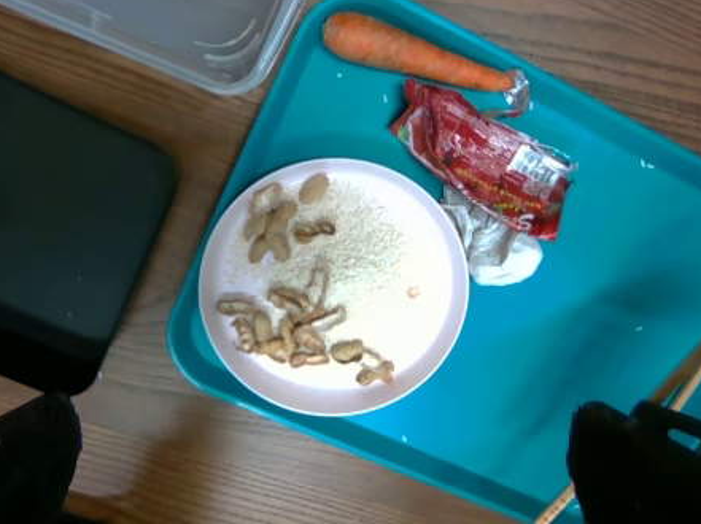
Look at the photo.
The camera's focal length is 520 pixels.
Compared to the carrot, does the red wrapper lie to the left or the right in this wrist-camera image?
right
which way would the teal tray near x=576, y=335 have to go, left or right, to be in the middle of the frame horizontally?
left
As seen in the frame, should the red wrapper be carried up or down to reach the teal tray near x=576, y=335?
down
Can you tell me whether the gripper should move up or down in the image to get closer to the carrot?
up
